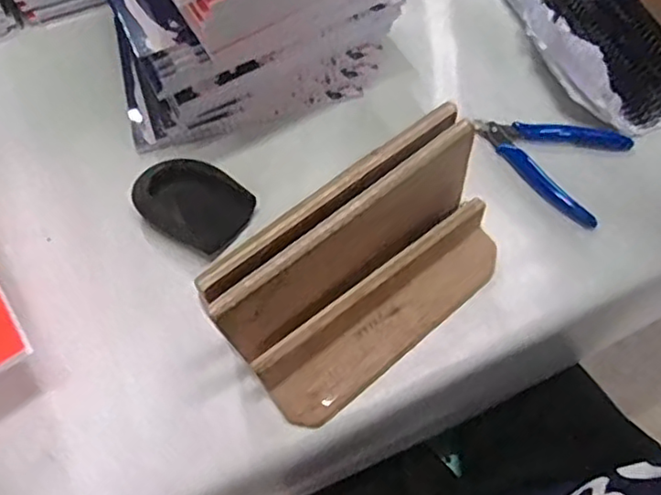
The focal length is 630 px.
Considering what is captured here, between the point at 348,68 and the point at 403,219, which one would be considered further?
the point at 348,68

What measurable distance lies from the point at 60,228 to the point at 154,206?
84 millimetres

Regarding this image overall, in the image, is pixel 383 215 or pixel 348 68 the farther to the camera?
pixel 348 68

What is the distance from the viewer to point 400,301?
46.2 centimetres

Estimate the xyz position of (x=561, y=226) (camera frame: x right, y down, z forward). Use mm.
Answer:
(180, -17, 487)

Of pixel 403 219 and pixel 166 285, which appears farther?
pixel 166 285

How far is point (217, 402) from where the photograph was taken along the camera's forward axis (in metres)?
0.449

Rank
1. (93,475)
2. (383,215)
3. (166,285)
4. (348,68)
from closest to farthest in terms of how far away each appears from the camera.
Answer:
(383,215) → (93,475) → (166,285) → (348,68)

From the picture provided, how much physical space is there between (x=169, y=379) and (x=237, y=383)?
5.0 centimetres

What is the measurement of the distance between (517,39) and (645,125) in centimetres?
12.7

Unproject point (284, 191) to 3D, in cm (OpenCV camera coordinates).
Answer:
(-3.7, -4.6, 51.3)

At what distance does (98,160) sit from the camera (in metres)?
0.530

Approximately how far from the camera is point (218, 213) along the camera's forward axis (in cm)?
49.3

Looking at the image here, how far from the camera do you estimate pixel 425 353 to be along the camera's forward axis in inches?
17.81

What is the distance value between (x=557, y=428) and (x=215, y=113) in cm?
43.1

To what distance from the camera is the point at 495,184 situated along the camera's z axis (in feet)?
1.660

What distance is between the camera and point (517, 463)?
0.610m

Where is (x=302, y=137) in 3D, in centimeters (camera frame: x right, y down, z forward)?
(-2.4, -9.3, 53.2)

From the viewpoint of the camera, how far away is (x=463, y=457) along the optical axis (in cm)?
63.6

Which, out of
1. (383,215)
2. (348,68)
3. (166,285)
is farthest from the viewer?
(348,68)

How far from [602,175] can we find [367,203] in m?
0.234

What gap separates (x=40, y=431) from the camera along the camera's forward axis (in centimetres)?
44.7

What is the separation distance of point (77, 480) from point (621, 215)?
1.447 feet
